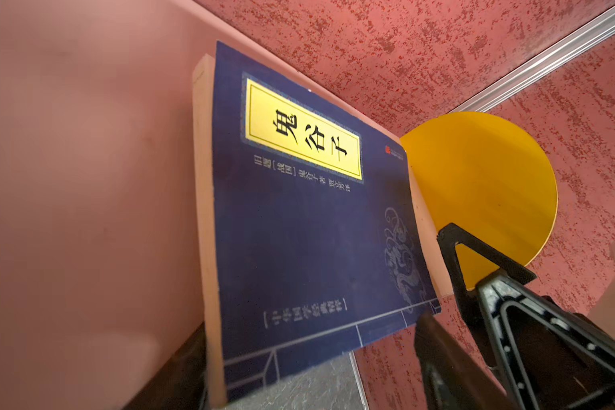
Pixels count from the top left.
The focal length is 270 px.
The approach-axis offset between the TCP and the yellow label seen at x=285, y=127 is 0.074 meters.
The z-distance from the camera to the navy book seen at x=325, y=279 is 0.128 meters.
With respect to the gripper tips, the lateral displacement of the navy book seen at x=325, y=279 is 0.003 meters right.
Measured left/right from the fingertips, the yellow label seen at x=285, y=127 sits 0.017 meters left.
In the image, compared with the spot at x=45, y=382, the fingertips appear higher.
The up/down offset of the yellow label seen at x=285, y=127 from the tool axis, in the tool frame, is 0.045 meters up.
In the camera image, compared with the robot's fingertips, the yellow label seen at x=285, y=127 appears higher.
